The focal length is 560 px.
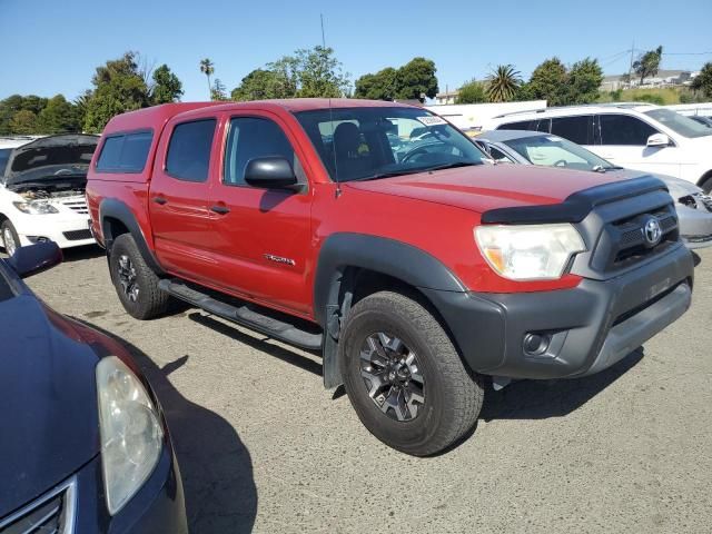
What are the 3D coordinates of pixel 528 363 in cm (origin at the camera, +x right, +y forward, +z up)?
(76, 247, -42)

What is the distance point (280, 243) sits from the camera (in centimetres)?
343

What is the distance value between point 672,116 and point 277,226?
24.0 feet

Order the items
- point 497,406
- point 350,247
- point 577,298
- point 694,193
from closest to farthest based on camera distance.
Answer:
point 577,298 → point 350,247 → point 497,406 → point 694,193

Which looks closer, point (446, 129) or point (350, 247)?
point (350, 247)

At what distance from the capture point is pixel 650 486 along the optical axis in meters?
2.60

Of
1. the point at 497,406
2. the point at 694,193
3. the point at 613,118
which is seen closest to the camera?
the point at 497,406

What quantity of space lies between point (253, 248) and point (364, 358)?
3.75 feet

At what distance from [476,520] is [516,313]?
3.05ft

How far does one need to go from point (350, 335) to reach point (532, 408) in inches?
49.3

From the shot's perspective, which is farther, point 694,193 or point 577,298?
point 694,193

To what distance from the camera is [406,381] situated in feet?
9.47

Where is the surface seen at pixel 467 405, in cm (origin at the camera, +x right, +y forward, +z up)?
(53, 268, -66)

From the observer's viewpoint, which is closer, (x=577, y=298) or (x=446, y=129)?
(x=577, y=298)

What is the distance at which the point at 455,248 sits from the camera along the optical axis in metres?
2.53

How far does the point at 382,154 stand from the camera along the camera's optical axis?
3570 mm

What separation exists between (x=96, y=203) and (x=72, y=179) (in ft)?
11.5

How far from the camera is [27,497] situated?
1457 millimetres

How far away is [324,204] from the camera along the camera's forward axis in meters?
3.15

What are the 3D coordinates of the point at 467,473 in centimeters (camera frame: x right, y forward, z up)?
(56, 279, -103)

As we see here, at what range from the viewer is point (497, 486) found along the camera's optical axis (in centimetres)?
268

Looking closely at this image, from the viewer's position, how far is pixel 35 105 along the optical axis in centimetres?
6638

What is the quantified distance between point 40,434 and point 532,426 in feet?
8.23
